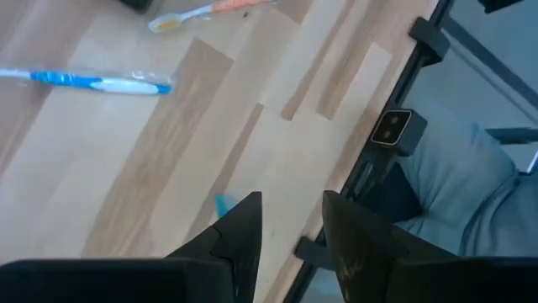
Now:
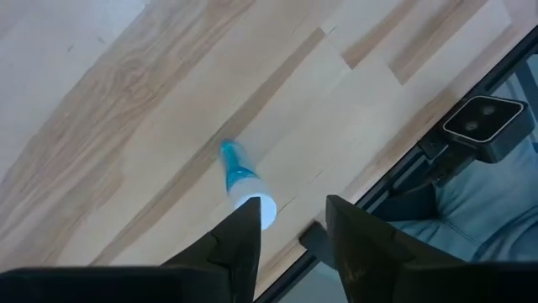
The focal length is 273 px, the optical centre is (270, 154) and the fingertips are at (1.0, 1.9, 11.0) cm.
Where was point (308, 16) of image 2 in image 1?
[249, 98]
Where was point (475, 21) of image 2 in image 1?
[366, 62]
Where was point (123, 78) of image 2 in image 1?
[140, 174]
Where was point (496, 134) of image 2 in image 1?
[400, 136]
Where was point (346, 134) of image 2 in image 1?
[301, 166]
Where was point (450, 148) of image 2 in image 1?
[380, 153]
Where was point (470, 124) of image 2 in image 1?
[386, 133]
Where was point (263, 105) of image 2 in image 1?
[236, 164]
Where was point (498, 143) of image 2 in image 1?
[404, 142]
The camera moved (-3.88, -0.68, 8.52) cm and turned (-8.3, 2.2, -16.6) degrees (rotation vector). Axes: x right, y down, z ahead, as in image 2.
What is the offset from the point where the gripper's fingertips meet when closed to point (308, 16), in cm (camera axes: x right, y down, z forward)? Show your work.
Match in image 1: (249, 98)
Lens distortion: small
Without the rotation = (249, 98) rotated by (8.3, -2.2, 16.6) degrees = (261, 50)
Shift in x = 261 - 308 = -47 px
Pixels from centre = 261 - 270 = -9 px
Depth = (focal length * move right - pixels from centre * move ahead) / shift = (273 * (-3.88) - (-9) * 8.52) / (-47) = (-1059.24 - (-76.68)) / (-47) = -982.56 / (-47) = 20.9 cm
Right of the camera = (x - centre x) * depth / focal length = (308 - 270) * 20.9 / 273 = 2.9 cm
Down from the camera = (y - centre y) * depth / focal length = (16 - 154) * 20.9 / 273 = -10.6 cm
From the fingertips = (right, down, depth) - fingertips = (2.9, -10.6, 20.9) - (1.0, 1.9, 11.0) = (1.9, -12.5, 9.9) cm
Between the fingers? no
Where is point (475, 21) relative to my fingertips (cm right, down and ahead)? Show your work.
Match in image 1: (366, 62)
Lens distortion: small
Without the rotation = (366, 62) rotated by (8.3, -2.2, 16.6) degrees = (388, 50)
Shift in x = 388 - 475 = -87 px
Pixels from centre = 388 - 270 = 118 px
Depth = (focal length * move right - pixels from centre * move ahead) / shift = (273 * (-3.88) - 118 * 8.52) / (-87) = (-1059.24 - 1005.36) / (-87) = -2064.6 / (-87) = 23.7 cm
Right of the camera ~ 18.0 cm
Down from the camera ~ -11.7 cm
From the fingertips = (right, down, depth) - fingertips = (18.0, -11.7, 23.7) - (1.0, 1.9, 11.0) = (17.0, -13.6, 12.7) cm
Between the fingers? no
